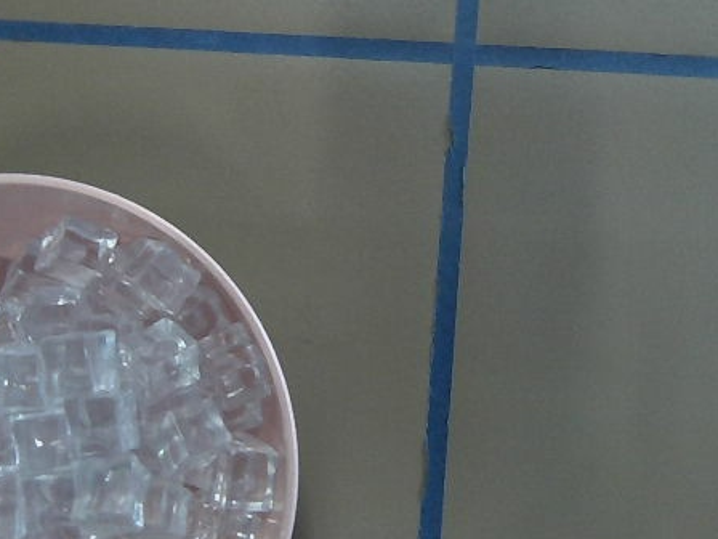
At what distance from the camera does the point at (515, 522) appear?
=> 336 mm
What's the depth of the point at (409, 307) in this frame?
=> 343 mm
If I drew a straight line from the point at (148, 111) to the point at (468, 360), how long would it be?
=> 191 mm
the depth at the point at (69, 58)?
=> 354 mm
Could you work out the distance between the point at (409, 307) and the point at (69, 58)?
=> 202 mm
